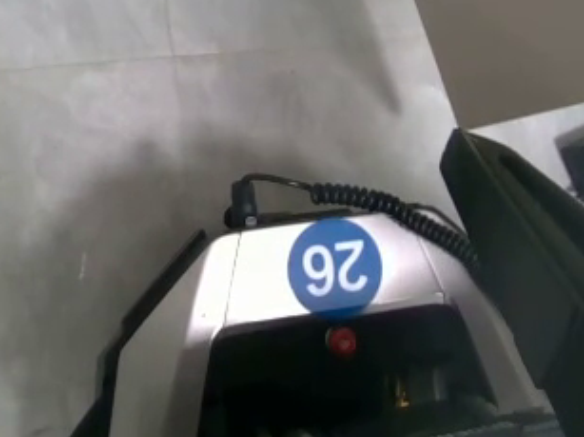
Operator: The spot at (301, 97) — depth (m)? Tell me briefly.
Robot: Roughly 0.912 meters.
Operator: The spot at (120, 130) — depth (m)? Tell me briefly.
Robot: Roughly 0.825 meters.
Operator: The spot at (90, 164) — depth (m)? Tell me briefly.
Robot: Roughly 0.814 meters.
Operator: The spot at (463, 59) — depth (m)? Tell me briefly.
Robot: Roughly 0.793 meters.
